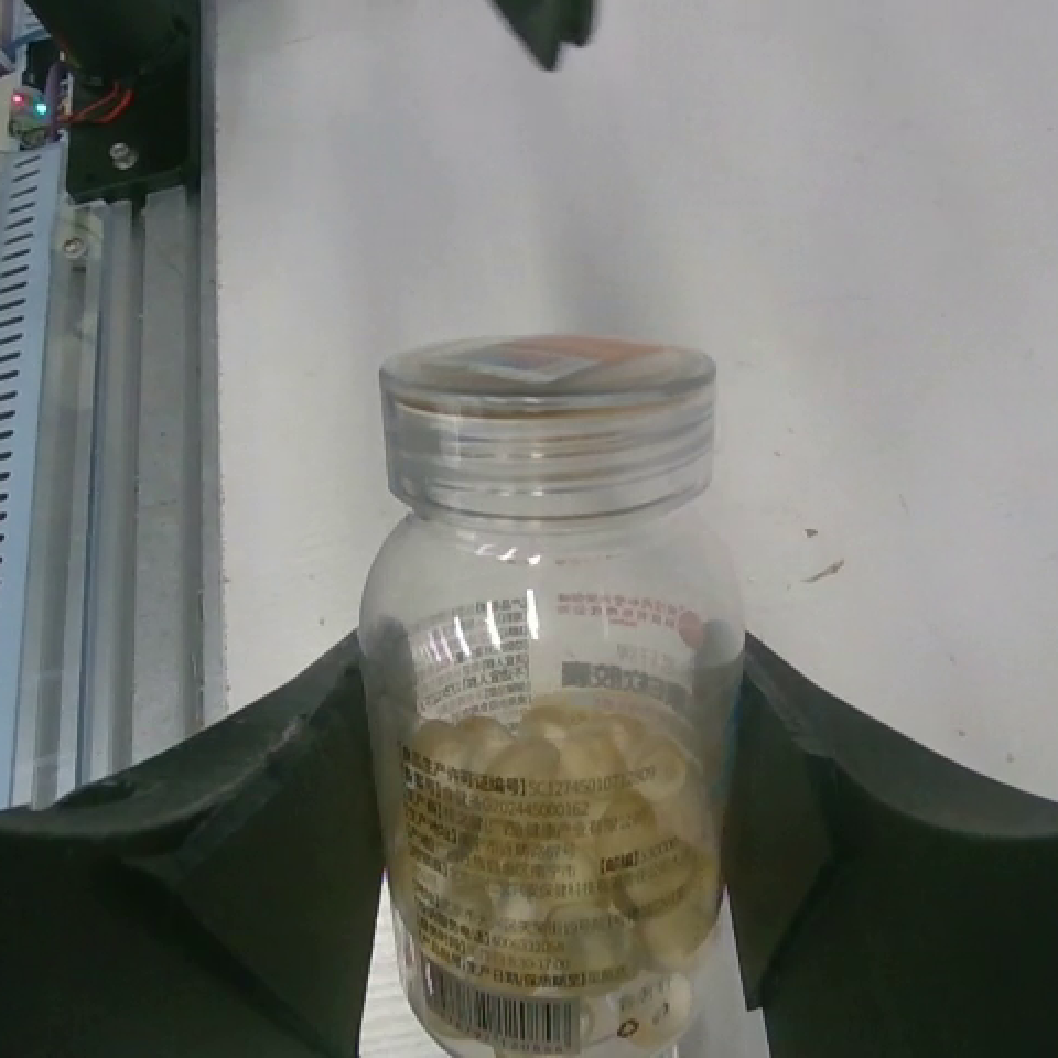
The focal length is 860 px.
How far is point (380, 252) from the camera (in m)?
0.40
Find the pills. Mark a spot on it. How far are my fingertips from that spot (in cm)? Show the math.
Where the fingertips would meet: pixel (557, 637), depth ≈ 14.9 cm
Pills: pixel (552, 776), depth ≈ 10.0 cm
Forward = object depth − fingertip depth = 10.0 − 14.9 = -4.9 cm
Right of the fingertips ≈ 0.0 cm
Down from the fingertips ≈ 1.0 cm
Distance = √(forward² + right² + down²) = √((-4.9)² + 0.0² + 1.0²) = 5.0 cm
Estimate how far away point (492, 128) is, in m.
0.42
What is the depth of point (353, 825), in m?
0.11
